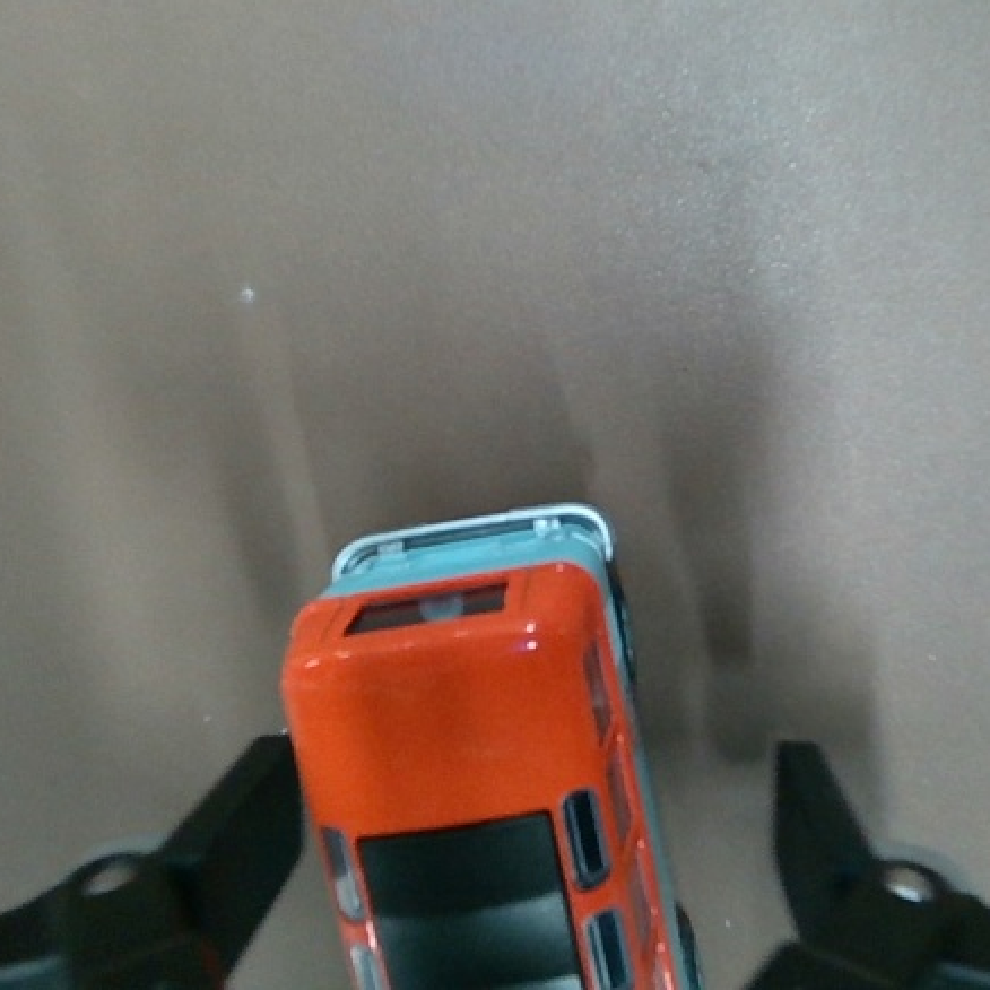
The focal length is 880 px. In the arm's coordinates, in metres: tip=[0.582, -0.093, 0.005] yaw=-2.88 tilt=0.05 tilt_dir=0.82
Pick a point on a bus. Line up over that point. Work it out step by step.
Bus: pixel (471, 765)
Spot straight below the gripper: (547, 769)
Gap right in the picture ≈ -0.006 m
Gap up in the picture ≈ 0.025 m
Picture right, in the arm's axes = (cos(yaw), sin(yaw)) = (cos(-2.88), sin(-2.88)) = (-0.966, -0.259)
Picture up, in the arm's axes = (-sin(yaw), cos(yaw)) = (0.259, -0.966)
Move = gap right * picture right + gap up * picture up = -0.006 * (-0.966, -0.259) + 0.025 * (0.259, -0.966) = (0.012, -0.023) m
Target = tip + move = (0.582, -0.093) + (0.012, -0.023) = (0.594, -0.116) m
Length of the move = sqrt(0.012^2 + (-0.023)^2) = 0.026 m
Lined up to begin with (within 0.02 m)? 0.026 >= 0.02, so no
